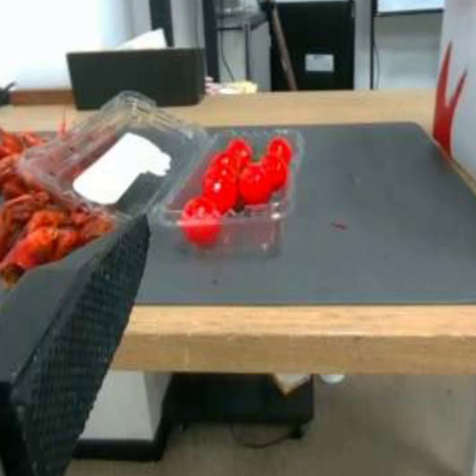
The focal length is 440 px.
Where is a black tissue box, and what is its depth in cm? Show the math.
Location: (166, 74)
Edges: (70, 80), (204, 76)
Span in the image = √((204 - 70)² + (80 - 76)²) = 134 px
Real span ≈ 23.6 cm
Distance = focal length × real span / span in the image = 440 × 23.6 / 134 = 77.5 cm
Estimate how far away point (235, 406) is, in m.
1.245
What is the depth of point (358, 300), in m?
0.281
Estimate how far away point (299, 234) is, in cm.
35.7
